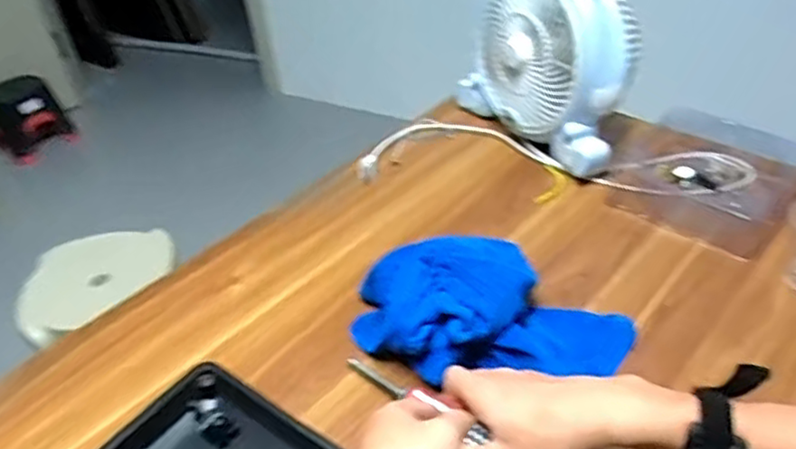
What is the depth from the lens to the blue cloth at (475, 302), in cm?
60.9
